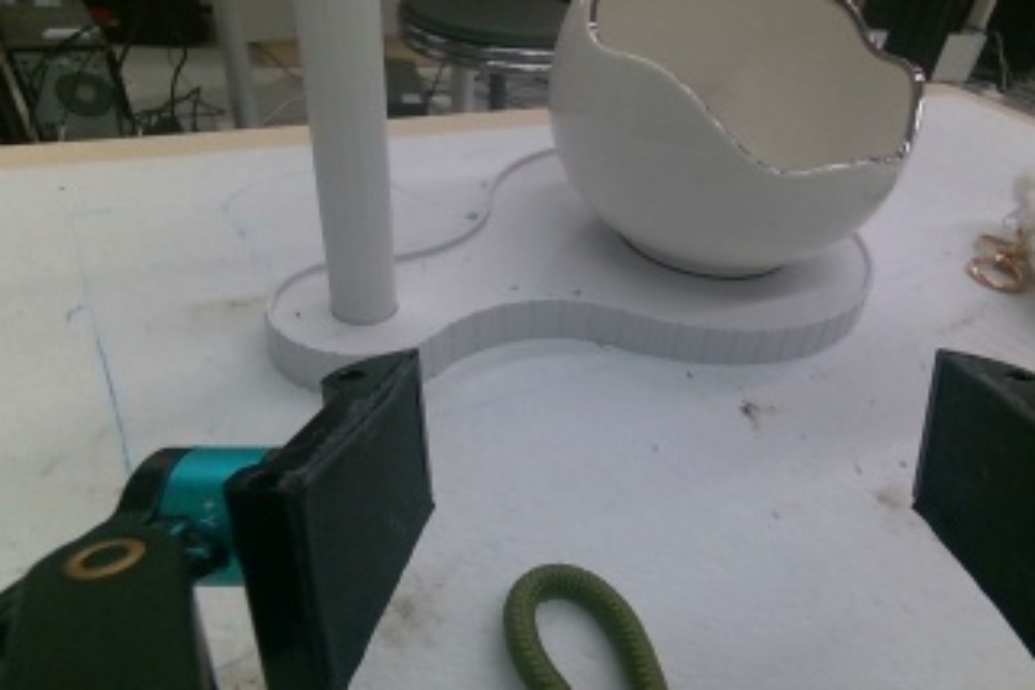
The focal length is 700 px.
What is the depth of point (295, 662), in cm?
7.3
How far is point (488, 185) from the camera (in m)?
0.34
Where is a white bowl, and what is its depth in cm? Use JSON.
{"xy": [739, 111], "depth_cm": 32.0}
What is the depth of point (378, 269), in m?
0.21
